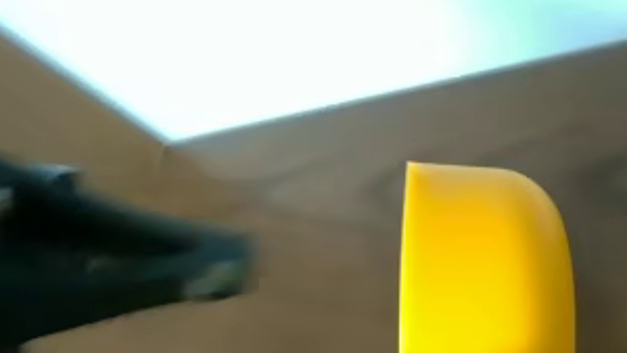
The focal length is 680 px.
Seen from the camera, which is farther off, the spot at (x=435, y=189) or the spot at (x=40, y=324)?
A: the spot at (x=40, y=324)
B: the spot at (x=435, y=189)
A: the spot at (x=40, y=324)
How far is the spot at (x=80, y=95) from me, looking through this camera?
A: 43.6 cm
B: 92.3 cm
B: 92.3 cm
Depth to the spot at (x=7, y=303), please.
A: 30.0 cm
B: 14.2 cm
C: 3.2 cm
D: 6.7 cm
B: 14.2 cm
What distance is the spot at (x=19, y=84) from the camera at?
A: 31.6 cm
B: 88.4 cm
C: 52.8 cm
B: 88.4 cm
